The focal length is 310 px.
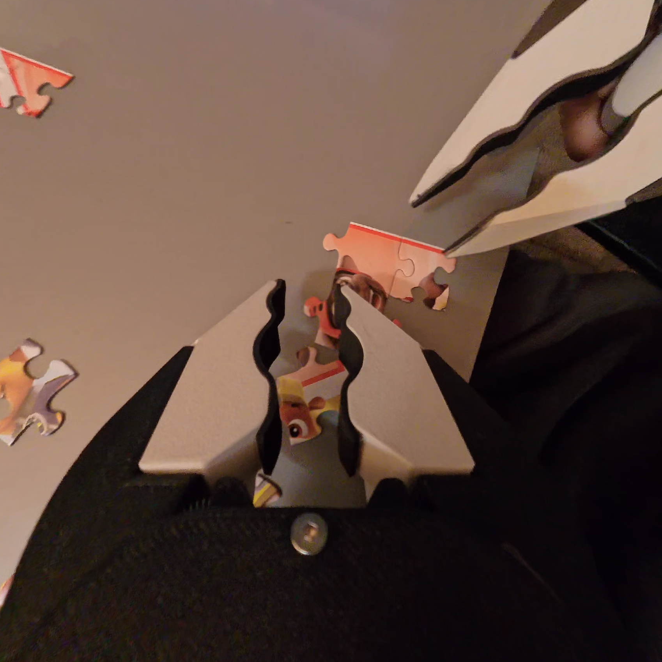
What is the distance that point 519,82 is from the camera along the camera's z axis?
4.95 inches

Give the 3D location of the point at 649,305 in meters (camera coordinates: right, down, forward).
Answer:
(0.264, -0.022, 0.276)

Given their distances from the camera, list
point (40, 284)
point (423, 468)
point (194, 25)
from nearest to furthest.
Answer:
point (423, 468)
point (40, 284)
point (194, 25)

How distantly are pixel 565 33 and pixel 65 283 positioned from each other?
24.7 cm

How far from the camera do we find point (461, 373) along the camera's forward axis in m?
0.173

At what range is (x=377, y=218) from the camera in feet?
0.624

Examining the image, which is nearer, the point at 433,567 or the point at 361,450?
the point at 433,567

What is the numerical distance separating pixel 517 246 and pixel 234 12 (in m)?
0.304

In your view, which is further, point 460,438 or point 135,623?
point 460,438

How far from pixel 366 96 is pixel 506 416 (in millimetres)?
230

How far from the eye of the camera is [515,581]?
0.158ft

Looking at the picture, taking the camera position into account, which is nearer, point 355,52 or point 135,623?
point 135,623

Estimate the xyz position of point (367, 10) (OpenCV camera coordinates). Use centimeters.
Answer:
(2.8, -24.5, 23.2)

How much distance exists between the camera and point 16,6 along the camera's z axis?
194 mm

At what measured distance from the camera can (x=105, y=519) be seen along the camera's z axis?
0.179 feet

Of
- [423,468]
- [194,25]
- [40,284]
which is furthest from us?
[194,25]

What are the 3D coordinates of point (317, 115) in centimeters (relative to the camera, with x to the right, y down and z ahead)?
(-0.9, -14.4, 20.3)

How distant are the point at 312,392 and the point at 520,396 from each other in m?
0.139

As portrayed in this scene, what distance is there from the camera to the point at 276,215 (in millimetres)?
182

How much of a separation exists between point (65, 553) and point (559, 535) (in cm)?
8.2

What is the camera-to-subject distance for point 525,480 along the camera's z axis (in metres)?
0.065

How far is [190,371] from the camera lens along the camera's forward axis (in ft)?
0.280

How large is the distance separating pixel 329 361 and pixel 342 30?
24.4 cm
